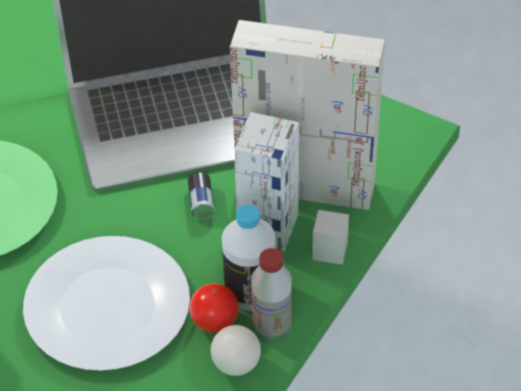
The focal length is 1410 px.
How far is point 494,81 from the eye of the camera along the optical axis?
11.100 ft

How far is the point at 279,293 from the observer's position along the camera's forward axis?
5.876 ft

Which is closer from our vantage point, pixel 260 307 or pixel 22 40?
pixel 260 307

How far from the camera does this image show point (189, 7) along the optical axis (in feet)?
7.012

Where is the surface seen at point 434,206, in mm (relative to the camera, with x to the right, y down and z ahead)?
(386, 24, 3128)

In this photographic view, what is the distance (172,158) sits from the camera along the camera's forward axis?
2.073 metres

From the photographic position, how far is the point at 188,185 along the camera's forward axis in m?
2.027

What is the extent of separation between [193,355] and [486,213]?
4.581 ft

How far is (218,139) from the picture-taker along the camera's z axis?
2096 millimetres

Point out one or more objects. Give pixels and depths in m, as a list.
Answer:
- block (330, 237): 1.916 m
- box (316, 98): 1.871 m

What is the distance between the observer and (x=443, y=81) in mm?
3384

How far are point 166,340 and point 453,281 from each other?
4.111 feet

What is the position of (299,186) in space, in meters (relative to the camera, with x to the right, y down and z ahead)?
(0.055, -0.013, 2.010)

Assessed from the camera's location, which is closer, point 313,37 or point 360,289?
point 313,37

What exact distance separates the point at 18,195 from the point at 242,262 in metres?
0.400

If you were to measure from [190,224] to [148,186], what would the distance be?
0.319 feet

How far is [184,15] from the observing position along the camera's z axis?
214.3 cm
